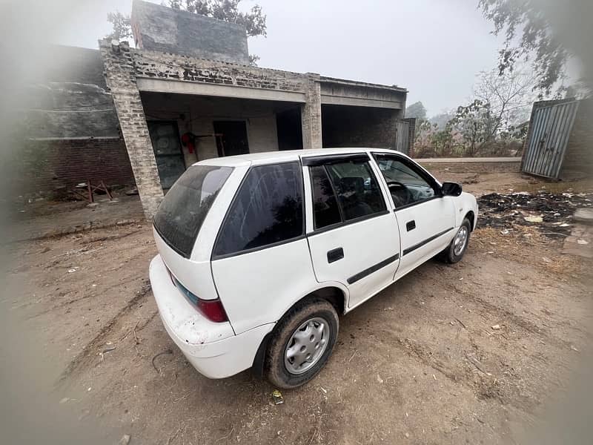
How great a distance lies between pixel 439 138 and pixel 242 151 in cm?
1591

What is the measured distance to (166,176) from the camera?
29.0 feet

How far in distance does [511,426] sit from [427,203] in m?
1.77

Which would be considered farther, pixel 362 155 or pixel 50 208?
pixel 50 208

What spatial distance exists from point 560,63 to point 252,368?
8.20 feet

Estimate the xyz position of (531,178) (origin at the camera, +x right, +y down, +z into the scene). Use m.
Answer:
(8.22, -1.54, 7.91)

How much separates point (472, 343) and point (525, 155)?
33.9 feet

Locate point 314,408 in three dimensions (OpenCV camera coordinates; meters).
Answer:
(0.13, 1.30, 1.58)

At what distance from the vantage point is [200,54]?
11727 millimetres

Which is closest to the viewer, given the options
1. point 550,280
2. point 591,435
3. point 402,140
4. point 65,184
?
point 591,435

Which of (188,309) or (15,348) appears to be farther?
(15,348)

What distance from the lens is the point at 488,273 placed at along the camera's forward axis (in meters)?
2.99

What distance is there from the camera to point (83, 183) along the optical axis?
891 centimetres

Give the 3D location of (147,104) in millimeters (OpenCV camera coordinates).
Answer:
(-5148, -4070, 7824)

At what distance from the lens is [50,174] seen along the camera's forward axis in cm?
824

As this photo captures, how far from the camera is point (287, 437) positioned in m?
1.42

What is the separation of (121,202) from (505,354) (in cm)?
991

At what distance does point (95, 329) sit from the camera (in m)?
2.40

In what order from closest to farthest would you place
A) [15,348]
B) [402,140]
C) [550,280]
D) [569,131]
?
[15,348]
[550,280]
[569,131]
[402,140]

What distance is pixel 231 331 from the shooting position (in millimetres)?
1284

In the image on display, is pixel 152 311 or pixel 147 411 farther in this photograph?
pixel 152 311

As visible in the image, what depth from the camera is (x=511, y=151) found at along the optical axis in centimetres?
1537

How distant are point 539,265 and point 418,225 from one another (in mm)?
2264
